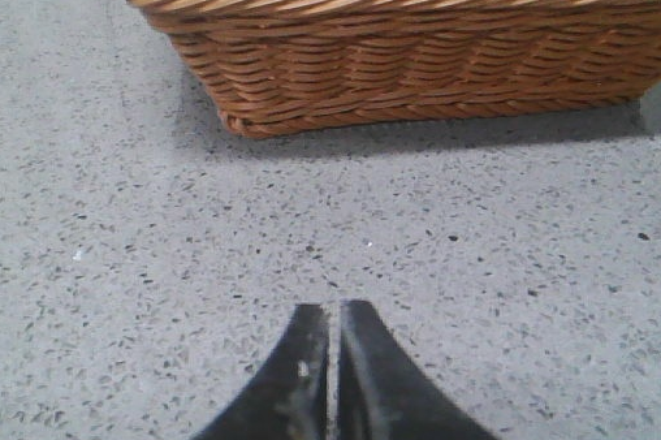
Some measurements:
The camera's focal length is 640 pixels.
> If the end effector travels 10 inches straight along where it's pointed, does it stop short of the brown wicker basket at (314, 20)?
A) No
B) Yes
A)
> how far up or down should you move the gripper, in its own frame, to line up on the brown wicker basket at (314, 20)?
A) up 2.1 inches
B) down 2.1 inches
A)
